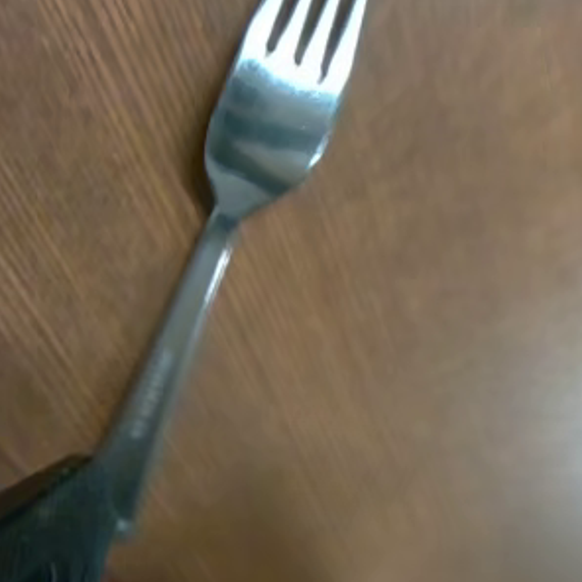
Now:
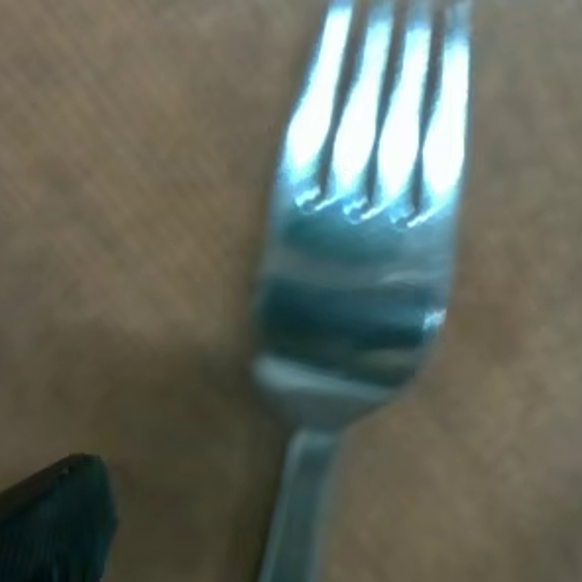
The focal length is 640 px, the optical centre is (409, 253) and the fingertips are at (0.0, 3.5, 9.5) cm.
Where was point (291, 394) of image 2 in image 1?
[218, 183]
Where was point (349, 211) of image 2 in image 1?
[279, 73]
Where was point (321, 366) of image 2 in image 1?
[242, 166]
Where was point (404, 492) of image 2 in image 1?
[270, 275]
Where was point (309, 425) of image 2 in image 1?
[223, 205]
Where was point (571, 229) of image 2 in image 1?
[410, 121]
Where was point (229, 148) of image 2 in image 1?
[207, 16]
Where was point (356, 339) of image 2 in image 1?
[267, 153]
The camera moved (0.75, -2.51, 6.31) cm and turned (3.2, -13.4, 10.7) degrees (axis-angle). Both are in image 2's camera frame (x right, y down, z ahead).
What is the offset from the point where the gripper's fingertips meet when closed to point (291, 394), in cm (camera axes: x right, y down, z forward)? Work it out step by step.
In image 1: (218, 183)
Lens distortion: small
Without the rotation = (218, 183) rotated by (-3.2, 13.4, -10.7) degrees = (367, 242)
Disparity in y = 242 - 394 = -152 px
Pixels from centre = 242 - 253 = -11 px
Depth = (focal length * move down - pixels from centre * move ahead) / disparity = (640 * (-2.51) - (-11) * 6.31) / (-152) = (-1606.4 - (-69.41)) / (-152) = -1536.99 / (-152) = 10.1 cm
Right of the camera = (x - centre x) * depth / focal length = (291 - 409) * 10.1 / 640 = -1.9 cm
Down from the camera = (y - centre y) * depth / focal length = (394 - 253) * 10.1 / 640 = 2.2 cm
From the fingertips = (right, down, depth) - fingertips = (-1.9, 2.2, 10.1) - (0.0, 3.5, 9.5) = (-1.9, -1.3, 0.6) cm
Between the fingers? maybe
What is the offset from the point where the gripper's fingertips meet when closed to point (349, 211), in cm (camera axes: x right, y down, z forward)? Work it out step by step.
In image 1: (279, 73)
Lens distortion: small
Without the rotation = (279, 73) rotated by (-3.2, 13.4, -10.7) degrees = (404, 127)
Disparity in y = 127 - 211 = -84 px
Pixels from centre = 127 - 253 = -126 px
Depth = (focal length * move down - pixels from centre * move ahead) / disparity = (640 * (-2.51) - (-126) * 6.31) / (-84) = (-1606.4 - (-795.06)) / (-84) = -811.34 / (-84) = 9.7 cm
Right of the camera = (x - centre x) * depth / focal length = (349 - 409) * 9.7 / 640 = -0.9 cm
Down from the camera = (y - centre y) * depth / focal length = (211 - 253) * 9.7 / 640 = -0.6 cm
From the fingertips = (right, down, depth) - fingertips = (-0.9, -0.6, 9.7) - (0.0, 3.5, 9.5) = (-0.9, -4.1, 0.2) cm
Between the fingers? no
